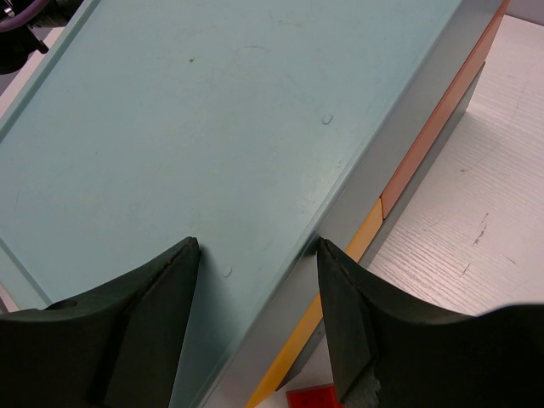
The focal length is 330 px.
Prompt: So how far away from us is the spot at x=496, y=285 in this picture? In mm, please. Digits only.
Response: 304

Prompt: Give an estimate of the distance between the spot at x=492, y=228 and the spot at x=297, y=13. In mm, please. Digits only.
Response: 275

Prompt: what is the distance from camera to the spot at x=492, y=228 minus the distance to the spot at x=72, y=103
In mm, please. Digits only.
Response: 108

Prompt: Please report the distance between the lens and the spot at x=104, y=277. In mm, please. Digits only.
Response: 165

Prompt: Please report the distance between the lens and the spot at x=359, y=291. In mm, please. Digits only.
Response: 88

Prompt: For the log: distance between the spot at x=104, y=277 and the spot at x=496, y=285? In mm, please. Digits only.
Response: 325

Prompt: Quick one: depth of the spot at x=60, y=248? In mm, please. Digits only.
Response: 180

